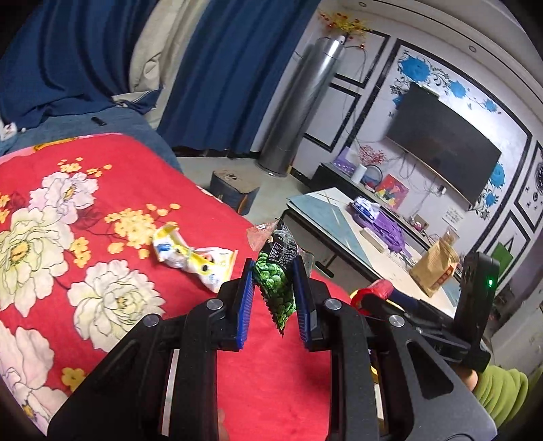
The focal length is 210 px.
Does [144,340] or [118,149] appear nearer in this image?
[144,340]

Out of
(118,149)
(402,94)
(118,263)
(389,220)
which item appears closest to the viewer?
(118,263)

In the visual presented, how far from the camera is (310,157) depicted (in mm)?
2507

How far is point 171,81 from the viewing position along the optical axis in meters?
1.208

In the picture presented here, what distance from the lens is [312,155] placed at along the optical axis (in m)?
2.481

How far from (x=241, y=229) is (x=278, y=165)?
216.6cm

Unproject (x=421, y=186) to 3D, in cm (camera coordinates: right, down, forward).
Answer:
(158.1, -31.6, 177.4)

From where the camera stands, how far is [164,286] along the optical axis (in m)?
0.212

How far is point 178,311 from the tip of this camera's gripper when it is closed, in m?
0.139

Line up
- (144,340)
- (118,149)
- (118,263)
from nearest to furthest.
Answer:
(144,340) < (118,263) < (118,149)

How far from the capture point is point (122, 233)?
23.1 centimetres

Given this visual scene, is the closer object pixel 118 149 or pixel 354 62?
pixel 118 149

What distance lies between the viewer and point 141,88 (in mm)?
1001

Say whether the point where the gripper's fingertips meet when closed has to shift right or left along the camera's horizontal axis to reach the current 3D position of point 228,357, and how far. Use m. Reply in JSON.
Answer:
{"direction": "left", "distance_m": 0.043}

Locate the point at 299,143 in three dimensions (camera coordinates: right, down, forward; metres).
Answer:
(0.331, -0.858, 2.364)

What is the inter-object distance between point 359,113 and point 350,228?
172.6 cm

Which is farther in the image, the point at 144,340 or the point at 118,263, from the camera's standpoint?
the point at 118,263

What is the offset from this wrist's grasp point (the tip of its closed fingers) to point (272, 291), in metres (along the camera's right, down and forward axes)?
(0.001, 0.004, -0.027)

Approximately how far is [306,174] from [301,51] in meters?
1.569

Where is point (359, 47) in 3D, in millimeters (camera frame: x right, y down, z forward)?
(1082, -2064, 1761)

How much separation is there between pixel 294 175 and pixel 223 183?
156.8cm

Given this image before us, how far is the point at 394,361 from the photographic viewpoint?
44 millimetres

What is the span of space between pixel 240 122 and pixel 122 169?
75.06 inches

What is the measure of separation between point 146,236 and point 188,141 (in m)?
1.752

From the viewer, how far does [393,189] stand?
195.6 cm

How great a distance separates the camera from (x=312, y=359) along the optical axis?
20.4 centimetres

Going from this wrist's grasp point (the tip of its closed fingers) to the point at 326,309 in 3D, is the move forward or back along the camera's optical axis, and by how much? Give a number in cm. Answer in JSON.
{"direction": "back", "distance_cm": 6.0}
